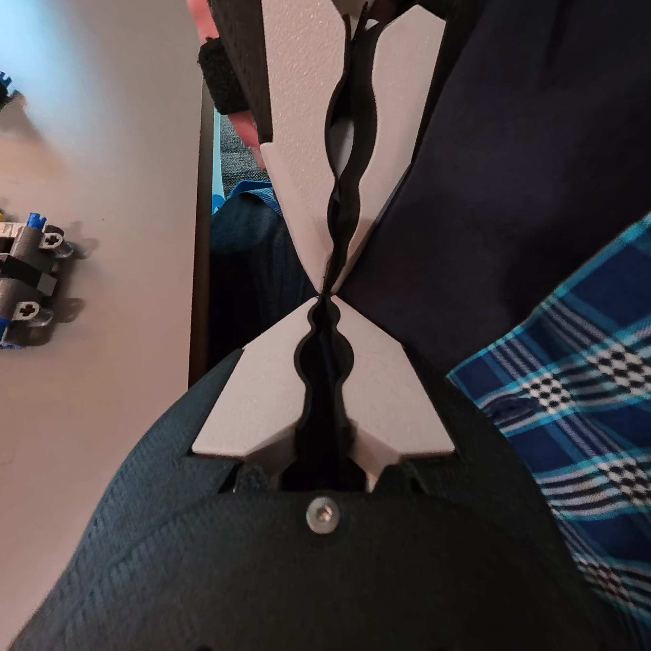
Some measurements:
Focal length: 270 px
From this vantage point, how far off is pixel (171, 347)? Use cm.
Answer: Roughly 12.2 centimetres from the viewpoint.
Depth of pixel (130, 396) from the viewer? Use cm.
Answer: The camera is 11.3 centimetres from pixel (130, 396).
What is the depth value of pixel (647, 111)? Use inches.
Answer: Its depth is about 2.1 inches.
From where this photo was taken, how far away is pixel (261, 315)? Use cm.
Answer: Maybe 15.0 centimetres.
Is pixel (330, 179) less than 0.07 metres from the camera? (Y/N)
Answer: N.
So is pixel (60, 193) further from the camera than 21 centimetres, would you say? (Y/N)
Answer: N.
